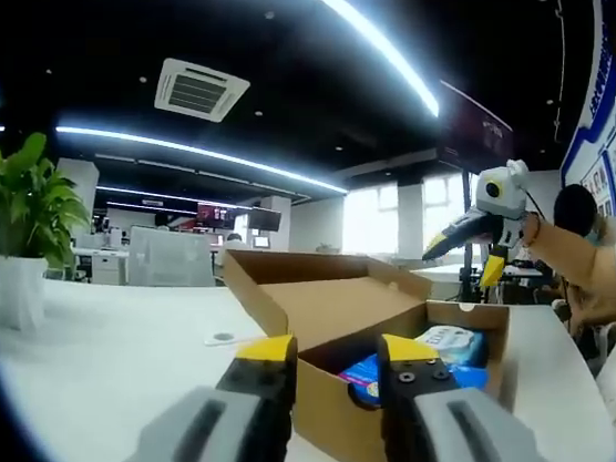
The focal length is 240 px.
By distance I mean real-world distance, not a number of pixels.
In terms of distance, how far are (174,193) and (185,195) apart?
1.018 ft

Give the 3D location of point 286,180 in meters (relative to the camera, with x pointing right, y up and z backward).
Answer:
(-0.512, 1.180, -5.324)

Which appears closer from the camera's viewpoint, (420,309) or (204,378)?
(204,378)

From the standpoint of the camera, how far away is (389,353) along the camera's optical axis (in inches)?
3.51

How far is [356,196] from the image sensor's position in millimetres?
5519

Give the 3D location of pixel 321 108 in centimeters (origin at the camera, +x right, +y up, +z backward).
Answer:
(14.6, 158.6, -270.9)

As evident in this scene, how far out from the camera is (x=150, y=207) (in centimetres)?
489.0

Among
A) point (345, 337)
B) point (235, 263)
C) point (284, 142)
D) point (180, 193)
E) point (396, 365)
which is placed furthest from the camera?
point (180, 193)

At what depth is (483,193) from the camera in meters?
0.265

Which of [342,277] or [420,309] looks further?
[342,277]

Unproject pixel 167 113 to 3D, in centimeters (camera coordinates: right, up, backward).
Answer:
(-191.7, 155.4, -241.2)

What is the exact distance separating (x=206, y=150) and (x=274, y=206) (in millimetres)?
2679

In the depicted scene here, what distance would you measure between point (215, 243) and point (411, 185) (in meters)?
4.052

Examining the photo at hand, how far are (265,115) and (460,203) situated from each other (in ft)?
12.700

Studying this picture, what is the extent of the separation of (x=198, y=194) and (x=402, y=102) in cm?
510.6

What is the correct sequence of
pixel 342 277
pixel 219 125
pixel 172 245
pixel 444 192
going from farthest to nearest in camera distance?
pixel 444 192, pixel 219 125, pixel 172 245, pixel 342 277

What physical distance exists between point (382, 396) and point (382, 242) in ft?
16.740

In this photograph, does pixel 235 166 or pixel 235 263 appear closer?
pixel 235 263

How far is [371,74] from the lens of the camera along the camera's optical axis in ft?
6.633

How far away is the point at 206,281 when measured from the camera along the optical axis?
1.079 metres

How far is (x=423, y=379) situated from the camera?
6.5 cm

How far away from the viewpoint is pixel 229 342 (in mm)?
376

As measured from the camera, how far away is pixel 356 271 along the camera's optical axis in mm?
431
